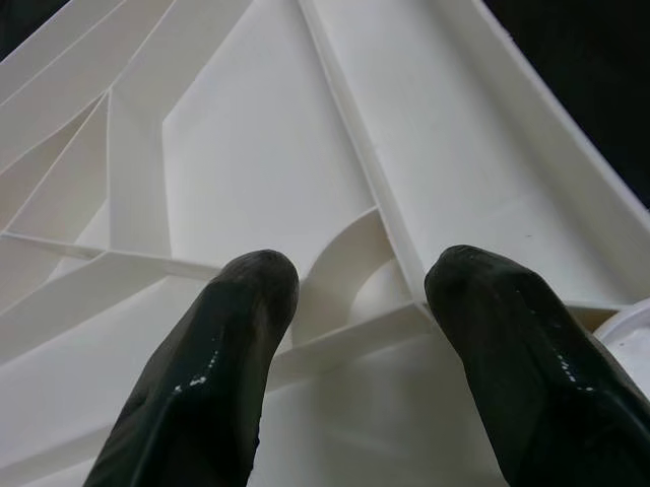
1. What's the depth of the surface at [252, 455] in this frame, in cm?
Around 7 cm.
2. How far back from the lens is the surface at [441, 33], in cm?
Around 15 cm.
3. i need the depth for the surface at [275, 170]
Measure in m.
Around 0.16 m.
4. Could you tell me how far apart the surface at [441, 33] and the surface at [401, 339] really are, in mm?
Around 112 mm.
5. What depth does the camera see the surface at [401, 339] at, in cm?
Around 11 cm.
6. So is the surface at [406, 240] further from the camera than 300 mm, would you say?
No.
